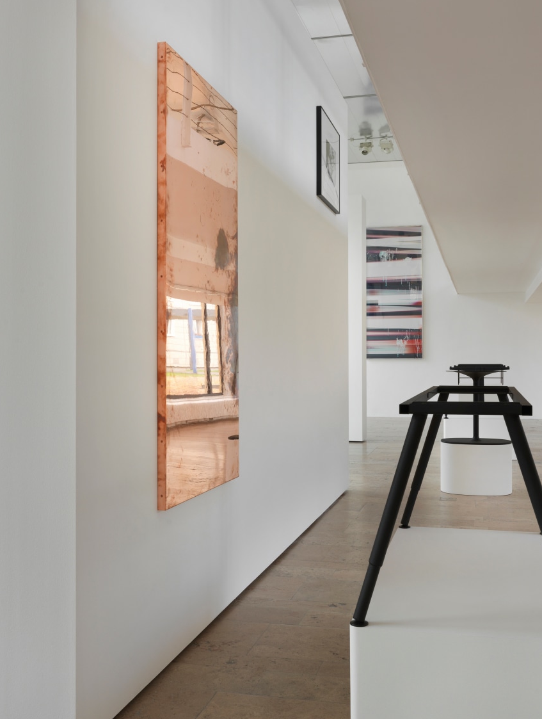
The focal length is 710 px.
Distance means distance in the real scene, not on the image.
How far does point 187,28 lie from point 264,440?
2.31m

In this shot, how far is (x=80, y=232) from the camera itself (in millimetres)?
2382

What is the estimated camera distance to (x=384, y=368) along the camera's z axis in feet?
52.0

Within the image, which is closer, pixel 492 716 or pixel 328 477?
pixel 492 716

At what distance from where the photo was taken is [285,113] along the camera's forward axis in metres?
4.90

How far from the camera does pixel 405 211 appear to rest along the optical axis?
1553 cm

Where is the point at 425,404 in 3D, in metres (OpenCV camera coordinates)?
(0.46, 0.13, 2.10)

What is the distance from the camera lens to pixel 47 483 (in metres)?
2.38

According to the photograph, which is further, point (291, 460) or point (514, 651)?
point (291, 460)

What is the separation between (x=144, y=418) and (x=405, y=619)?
4.22 feet

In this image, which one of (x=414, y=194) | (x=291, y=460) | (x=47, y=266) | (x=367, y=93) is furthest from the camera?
(x=414, y=194)

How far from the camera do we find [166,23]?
304cm

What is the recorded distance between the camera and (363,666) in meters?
2.06

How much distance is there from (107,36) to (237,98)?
147cm

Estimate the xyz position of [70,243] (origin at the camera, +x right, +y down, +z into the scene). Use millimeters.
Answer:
(-653, -378, 2357)

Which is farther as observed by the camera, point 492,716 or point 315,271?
point 315,271

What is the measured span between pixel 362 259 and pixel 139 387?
898 centimetres

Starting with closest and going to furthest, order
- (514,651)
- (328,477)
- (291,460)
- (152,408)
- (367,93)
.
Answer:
(514,651) → (152,408) → (291,460) → (328,477) → (367,93)

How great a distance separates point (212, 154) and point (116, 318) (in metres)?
1.20

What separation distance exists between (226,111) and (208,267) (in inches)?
34.8

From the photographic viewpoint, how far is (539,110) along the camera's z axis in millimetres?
3993

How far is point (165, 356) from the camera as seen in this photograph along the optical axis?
117 inches

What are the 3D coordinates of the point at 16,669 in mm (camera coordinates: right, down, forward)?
(-828, 1013, 2405)
